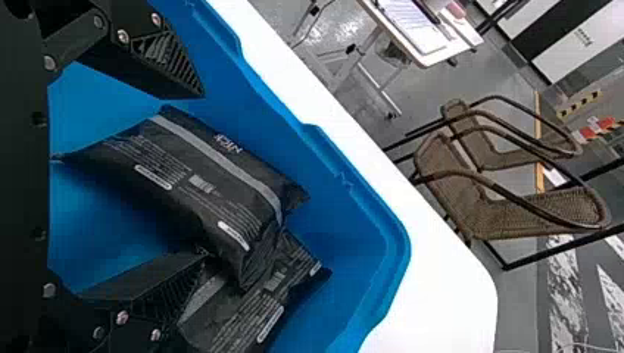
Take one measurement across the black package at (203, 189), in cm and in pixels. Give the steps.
True size ≈ 11.9 cm
Opposite edges: (123, 132), (275, 240)
Apparent size = √((275 - 123)² + (240 - 132)²) = 186 px
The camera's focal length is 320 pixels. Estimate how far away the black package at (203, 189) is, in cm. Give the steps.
Depth = focal length · true size / apparent size = 320 · 11.9 / 186 = 20.5 cm
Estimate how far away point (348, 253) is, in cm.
25.0
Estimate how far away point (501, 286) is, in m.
1.911
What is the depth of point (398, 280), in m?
0.199
